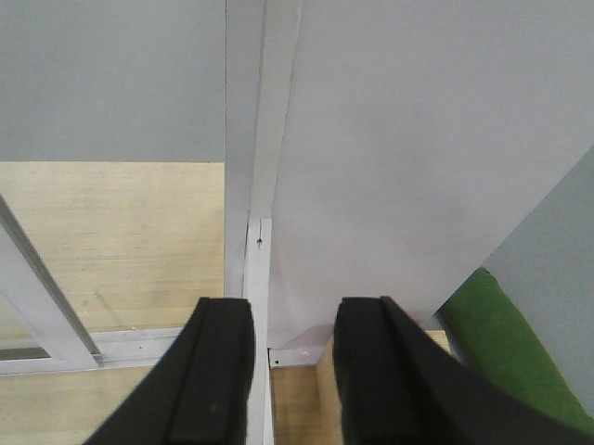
I'd like the distance from the camera to the spot at [579, 25]. (Unit: centimeters) Leave out the unit. -> 42.5
How far would I have to move to get from the spot at [573, 231] to the spot at [289, 35] in a straight line, in centimeters? Leave out the unit. -> 122.7
Camera-wise, the spot at [573, 231] or the spot at [289, 35], which is closer? -> spot at [289, 35]
closest to cam between the spot at [137, 75] and the spot at [158, 328]? -> spot at [158, 328]
Which of the spot at [96, 189] or the spot at [522, 369] is the shorter distance from the camera? -> spot at [522, 369]
dist the spot at [579, 25] to the spot at [522, 369], in centimeters? Leave out the unit. -> 87.1
